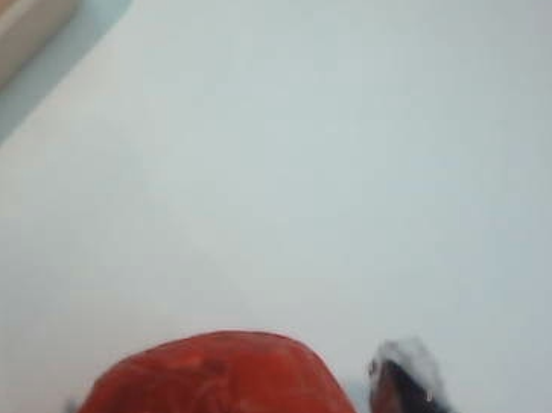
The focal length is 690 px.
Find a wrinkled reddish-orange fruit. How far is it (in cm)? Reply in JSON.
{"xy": [230, 400], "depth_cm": 13.8}
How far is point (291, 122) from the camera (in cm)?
25.4
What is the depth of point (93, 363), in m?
0.214
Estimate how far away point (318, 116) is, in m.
0.254
